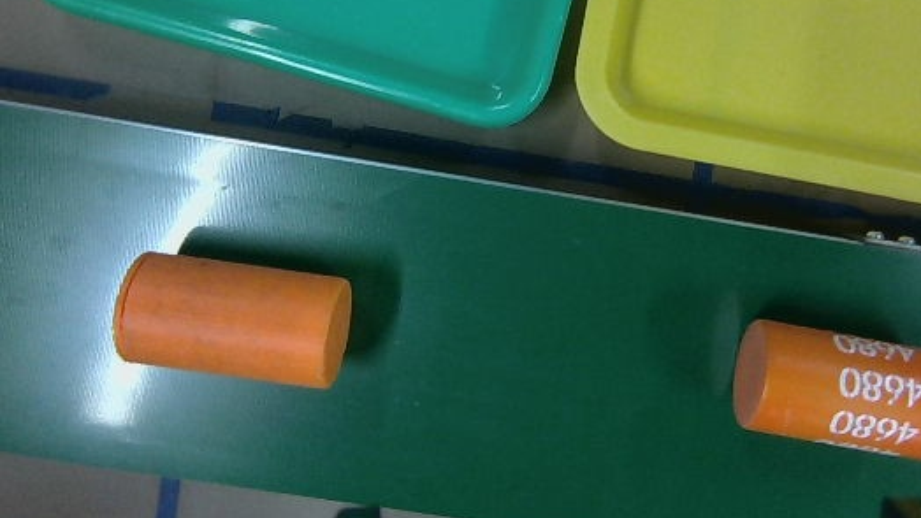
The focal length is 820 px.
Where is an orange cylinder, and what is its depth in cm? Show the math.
Location: (818, 385)
Opposite edges: (838, 445), (857, 338)
Apparent span = √((857 - 838)² + (445 - 338)²) = 109 px
Actual span ≈ 4.3 cm
Depth = focal length × actual span / apparent span = 820 × 4.3 / 109 = 32.3 cm
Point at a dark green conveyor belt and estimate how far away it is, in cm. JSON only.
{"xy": [540, 362], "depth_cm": 35.6}
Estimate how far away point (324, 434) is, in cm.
35.5
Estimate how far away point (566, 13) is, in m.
0.379
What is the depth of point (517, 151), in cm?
41.4
